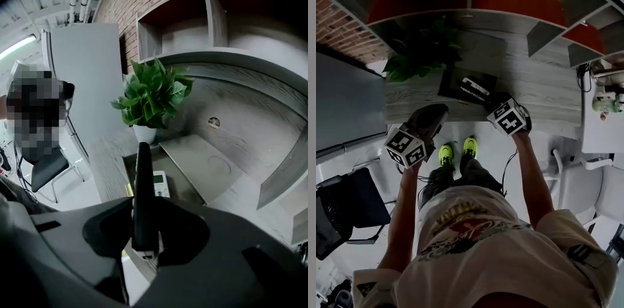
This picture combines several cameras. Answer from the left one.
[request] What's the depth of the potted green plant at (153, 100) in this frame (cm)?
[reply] 18.2 cm
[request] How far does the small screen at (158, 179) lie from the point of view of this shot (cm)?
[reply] 24.4 cm
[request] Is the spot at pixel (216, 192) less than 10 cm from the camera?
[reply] no
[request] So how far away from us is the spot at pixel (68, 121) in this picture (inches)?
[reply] 19.8 in
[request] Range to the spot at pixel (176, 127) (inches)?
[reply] 19.7 in
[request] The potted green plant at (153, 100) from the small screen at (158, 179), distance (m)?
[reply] 0.196 m
